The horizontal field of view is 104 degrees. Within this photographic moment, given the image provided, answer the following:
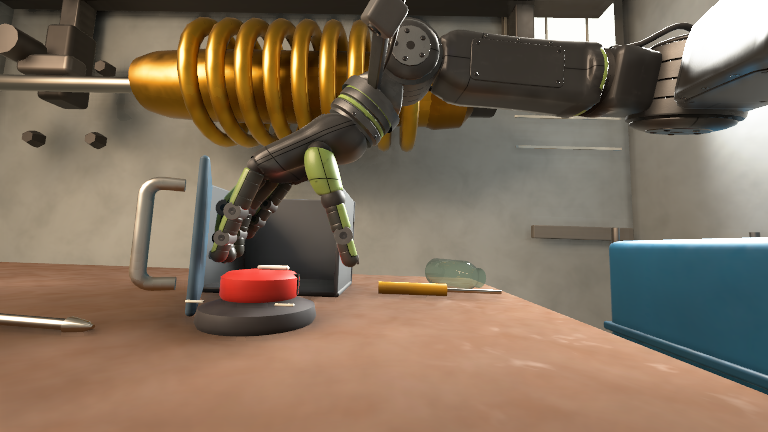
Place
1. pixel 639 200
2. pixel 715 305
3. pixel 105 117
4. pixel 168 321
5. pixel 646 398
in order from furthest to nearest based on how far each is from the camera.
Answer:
1. pixel 105 117
2. pixel 639 200
3. pixel 715 305
4. pixel 168 321
5. pixel 646 398

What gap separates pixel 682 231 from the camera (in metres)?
1.193

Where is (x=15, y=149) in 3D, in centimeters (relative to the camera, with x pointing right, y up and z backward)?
(-187.2, 33.8, -153.3)

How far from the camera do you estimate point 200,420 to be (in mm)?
117

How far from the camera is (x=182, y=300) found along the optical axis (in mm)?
347

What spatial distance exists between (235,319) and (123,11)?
2205mm

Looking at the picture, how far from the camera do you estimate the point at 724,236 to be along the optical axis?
1.042 m

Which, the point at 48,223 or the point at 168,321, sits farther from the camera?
the point at 48,223

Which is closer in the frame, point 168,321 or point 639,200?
point 168,321

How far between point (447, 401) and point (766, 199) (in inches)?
55.19

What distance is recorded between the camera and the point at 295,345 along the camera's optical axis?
0.677ft

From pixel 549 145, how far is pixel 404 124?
2.901ft

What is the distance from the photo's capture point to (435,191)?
147.1cm

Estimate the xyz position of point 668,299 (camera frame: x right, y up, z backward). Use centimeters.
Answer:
(68.5, -20.1, -72.7)

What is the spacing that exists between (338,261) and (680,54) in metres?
0.418

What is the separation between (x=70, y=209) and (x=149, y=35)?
974 millimetres

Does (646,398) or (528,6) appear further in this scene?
(528,6)

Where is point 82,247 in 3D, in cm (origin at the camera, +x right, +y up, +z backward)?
(-147.4, -15.4, -147.5)

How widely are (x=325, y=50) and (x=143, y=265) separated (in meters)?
0.867

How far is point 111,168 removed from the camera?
151.3cm

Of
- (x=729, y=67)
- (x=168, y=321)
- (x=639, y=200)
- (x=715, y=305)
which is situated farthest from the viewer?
(x=639, y=200)

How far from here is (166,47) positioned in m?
1.574

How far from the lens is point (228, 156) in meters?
1.508
